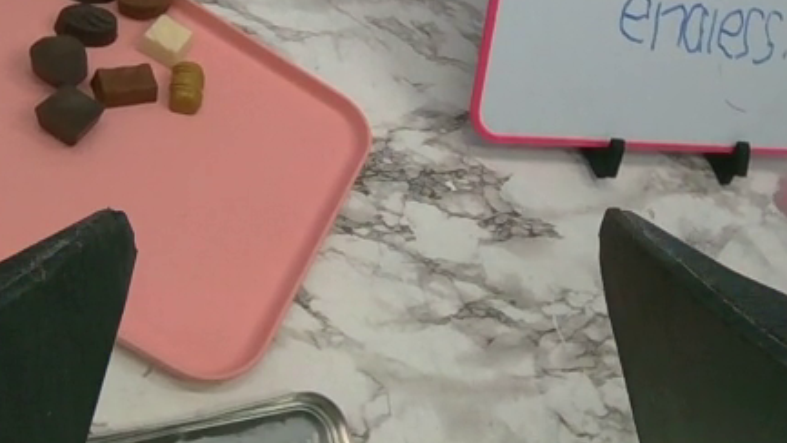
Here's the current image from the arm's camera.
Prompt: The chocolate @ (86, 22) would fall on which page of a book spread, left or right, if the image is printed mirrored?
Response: right

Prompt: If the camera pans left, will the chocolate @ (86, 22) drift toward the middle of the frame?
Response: yes

